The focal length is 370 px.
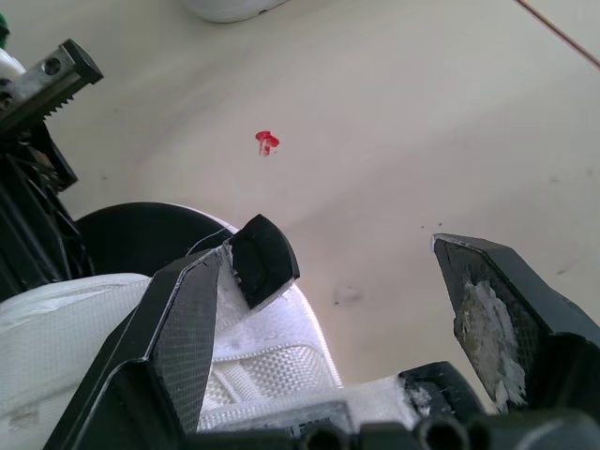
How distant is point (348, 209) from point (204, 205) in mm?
65

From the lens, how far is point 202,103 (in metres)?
0.189

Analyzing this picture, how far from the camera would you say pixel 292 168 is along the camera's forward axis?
6.65 inches

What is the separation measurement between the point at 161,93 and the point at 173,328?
16.4 centimetres

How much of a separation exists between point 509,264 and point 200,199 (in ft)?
0.434

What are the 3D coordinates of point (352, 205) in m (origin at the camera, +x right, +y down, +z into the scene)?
(0.022, -0.009, 0.157)

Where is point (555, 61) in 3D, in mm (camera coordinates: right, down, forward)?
(112, -73, 159)

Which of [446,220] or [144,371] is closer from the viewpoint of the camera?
[144,371]

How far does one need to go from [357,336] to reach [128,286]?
8.0 centimetres

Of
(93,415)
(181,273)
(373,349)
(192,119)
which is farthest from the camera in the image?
(192,119)

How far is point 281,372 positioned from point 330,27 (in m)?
0.174

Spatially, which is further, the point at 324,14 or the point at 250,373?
the point at 324,14

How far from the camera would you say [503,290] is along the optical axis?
70mm

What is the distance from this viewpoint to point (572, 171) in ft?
0.455

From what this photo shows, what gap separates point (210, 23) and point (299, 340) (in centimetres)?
19.0

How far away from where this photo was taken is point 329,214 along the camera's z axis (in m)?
0.158

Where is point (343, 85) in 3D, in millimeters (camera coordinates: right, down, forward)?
(21, -69, 180)

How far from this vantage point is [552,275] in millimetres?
125

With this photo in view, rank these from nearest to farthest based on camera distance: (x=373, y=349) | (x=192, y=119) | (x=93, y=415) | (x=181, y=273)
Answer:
1. (x=93, y=415)
2. (x=181, y=273)
3. (x=373, y=349)
4. (x=192, y=119)

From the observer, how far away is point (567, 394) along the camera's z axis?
60 mm

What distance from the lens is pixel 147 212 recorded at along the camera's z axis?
158mm

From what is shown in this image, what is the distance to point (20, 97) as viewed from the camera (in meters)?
0.119

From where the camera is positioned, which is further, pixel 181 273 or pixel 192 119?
pixel 192 119
